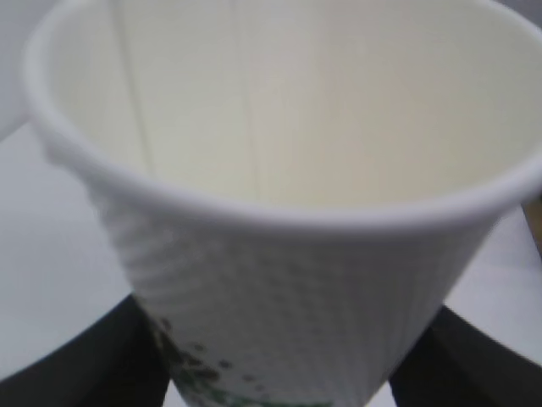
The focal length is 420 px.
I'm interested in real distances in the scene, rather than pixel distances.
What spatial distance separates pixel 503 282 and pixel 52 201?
409 millimetres

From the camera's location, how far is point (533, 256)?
346 mm

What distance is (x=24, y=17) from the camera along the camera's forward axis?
0.537m

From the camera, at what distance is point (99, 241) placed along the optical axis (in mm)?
367

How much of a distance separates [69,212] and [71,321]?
129mm

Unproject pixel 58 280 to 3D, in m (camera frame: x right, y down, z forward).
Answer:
(-0.169, 0.072, 0.334)

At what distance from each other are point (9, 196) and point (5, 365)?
0.198m

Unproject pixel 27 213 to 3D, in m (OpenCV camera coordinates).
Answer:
(-0.231, 0.022, 0.398)

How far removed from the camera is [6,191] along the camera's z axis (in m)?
0.425

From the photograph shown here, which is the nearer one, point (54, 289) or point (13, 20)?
point (54, 289)

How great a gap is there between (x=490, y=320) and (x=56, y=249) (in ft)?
1.145

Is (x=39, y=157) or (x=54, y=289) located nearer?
(x=54, y=289)

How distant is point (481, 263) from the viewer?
1.124 feet

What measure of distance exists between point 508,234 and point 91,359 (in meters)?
0.378

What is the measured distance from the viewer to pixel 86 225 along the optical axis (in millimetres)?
384

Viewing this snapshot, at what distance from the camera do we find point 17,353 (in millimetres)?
284

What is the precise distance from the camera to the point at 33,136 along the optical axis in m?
0.513

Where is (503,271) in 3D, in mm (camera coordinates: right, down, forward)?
(185, 65, 335)

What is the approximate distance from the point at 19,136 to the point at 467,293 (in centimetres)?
51.6

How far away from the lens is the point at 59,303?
1.034 ft
